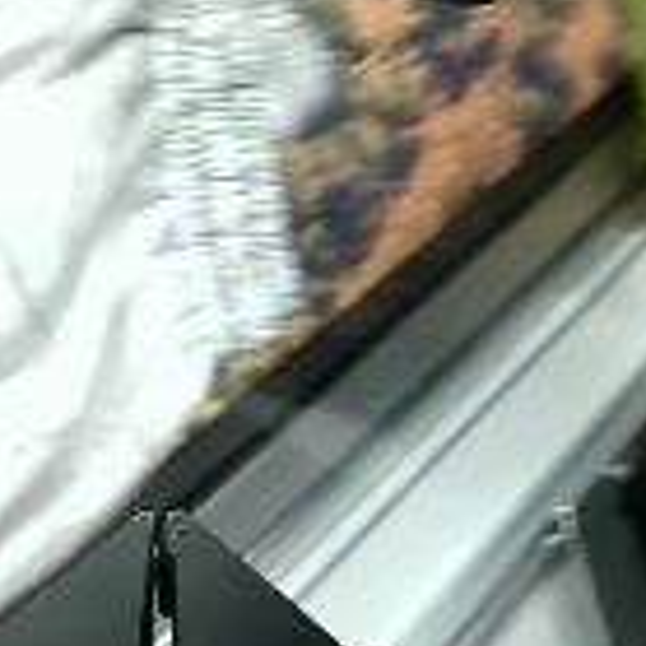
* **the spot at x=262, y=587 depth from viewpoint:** 13 cm
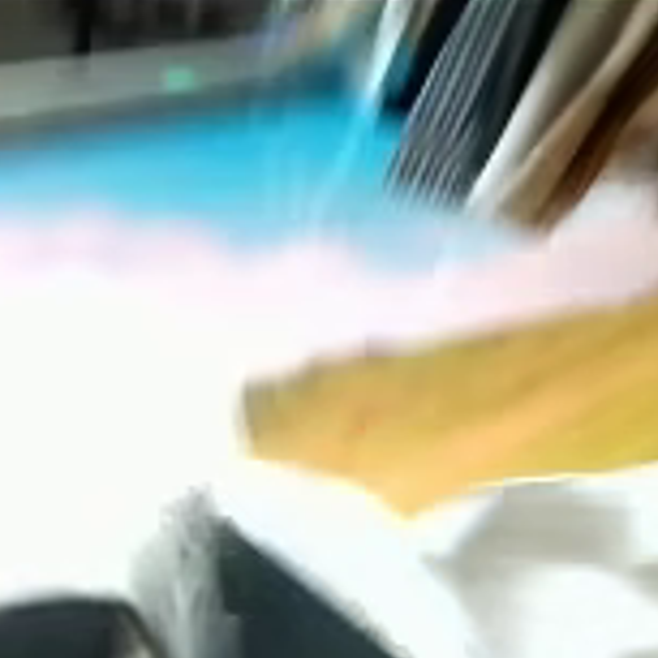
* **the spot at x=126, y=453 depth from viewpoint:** 61 cm
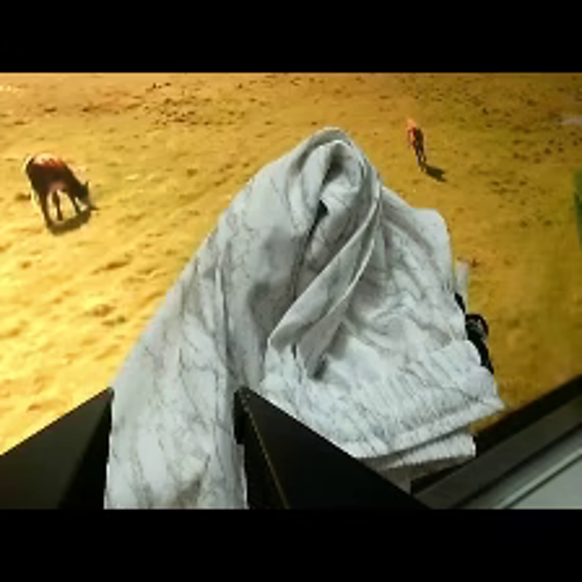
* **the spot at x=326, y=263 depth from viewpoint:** 41 cm
